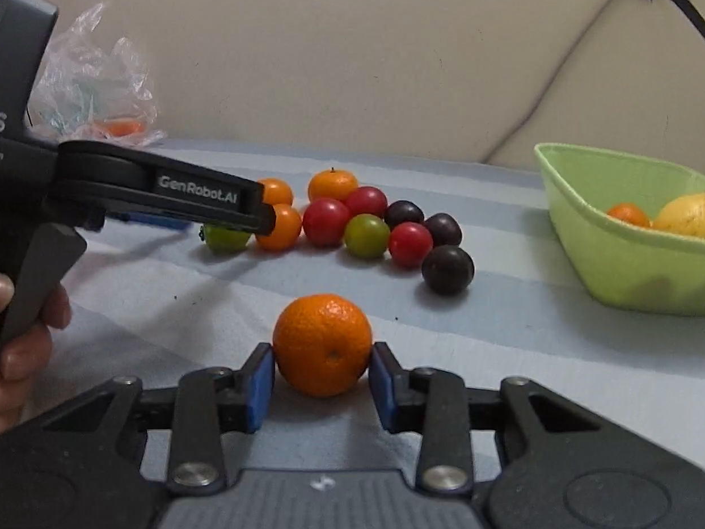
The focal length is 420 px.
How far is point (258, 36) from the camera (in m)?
0.476
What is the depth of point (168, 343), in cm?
19.4
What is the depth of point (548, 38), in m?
0.356
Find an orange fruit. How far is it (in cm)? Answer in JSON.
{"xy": [322, 335], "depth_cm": 13.0}
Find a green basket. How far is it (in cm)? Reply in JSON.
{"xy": [628, 265], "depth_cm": 17.2}
